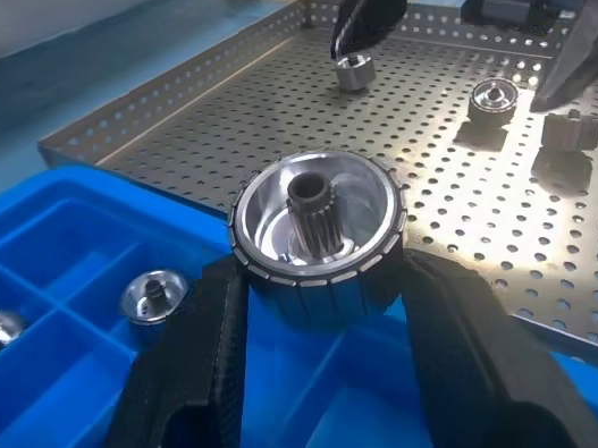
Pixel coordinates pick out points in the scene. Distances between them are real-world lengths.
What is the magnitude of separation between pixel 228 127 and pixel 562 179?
10.06 inches

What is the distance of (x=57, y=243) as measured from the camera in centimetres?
23.0

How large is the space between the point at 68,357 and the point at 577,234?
0.926 ft

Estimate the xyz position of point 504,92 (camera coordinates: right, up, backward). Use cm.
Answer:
(15.8, 10.2, -35.0)

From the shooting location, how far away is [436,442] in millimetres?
82

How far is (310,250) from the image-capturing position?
0.094 meters

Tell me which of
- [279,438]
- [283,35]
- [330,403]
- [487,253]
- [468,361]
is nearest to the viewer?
[468,361]

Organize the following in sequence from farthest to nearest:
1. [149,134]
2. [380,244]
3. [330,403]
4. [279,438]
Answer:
[149,134] > [330,403] > [279,438] > [380,244]

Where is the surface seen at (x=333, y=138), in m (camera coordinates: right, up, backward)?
(0.027, 0.068, -0.358)

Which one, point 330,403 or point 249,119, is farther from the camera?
point 249,119

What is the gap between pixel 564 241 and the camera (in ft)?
0.859

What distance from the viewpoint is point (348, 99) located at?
412 mm

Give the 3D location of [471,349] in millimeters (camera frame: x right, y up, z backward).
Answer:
(26, -19, -69)

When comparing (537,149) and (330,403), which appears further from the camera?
(537,149)

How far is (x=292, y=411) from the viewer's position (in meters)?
0.149

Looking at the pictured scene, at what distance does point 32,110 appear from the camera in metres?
0.427

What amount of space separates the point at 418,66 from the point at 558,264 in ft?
0.927

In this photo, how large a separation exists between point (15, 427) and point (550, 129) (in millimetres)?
359

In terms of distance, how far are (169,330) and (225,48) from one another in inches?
16.74

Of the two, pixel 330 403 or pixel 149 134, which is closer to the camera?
pixel 330 403

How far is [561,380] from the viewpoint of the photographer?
6.6 centimetres

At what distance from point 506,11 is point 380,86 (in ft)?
0.785

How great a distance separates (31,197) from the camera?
8.65 inches
